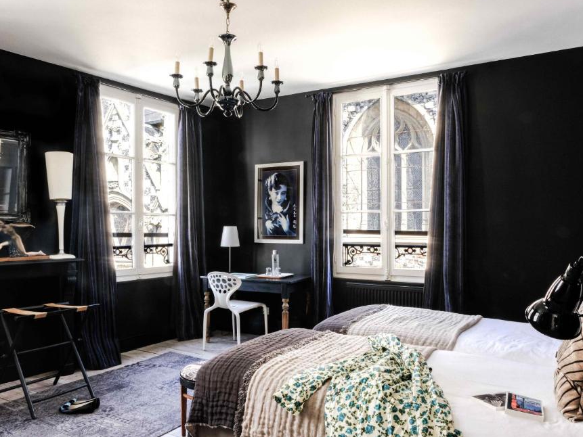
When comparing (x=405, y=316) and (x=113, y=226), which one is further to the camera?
(x=113, y=226)

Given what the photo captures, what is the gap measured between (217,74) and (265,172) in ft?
4.83

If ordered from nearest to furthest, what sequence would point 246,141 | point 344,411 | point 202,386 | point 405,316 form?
1. point 344,411
2. point 202,386
3. point 405,316
4. point 246,141

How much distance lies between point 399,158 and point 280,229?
163cm

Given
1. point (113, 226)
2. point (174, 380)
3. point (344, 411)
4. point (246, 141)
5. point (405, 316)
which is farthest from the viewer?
point (246, 141)

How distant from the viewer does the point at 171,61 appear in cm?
429

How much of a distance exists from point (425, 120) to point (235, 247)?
8.74 ft

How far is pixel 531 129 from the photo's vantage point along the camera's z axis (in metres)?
4.26

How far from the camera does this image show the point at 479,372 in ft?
7.23

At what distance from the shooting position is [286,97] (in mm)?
5557

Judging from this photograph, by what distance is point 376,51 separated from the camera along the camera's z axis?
410 cm

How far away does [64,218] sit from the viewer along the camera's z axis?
4.33m

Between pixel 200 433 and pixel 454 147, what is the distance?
347 centimetres

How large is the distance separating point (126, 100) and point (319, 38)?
7.77 feet

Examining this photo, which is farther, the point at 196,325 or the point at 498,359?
the point at 196,325

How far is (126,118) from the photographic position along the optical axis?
499 cm

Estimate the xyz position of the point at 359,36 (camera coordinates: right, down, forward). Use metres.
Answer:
(0.56, -1.50, 3.76)

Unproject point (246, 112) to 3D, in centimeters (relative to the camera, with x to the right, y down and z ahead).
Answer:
(-59, -137, 584)

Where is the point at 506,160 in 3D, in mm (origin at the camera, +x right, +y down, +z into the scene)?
(2041, -549, 4346)

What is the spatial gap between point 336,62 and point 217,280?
2.49m

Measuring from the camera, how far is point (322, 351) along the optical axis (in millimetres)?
2424

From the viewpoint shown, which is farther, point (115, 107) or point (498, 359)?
point (115, 107)

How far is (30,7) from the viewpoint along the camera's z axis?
10.3 ft
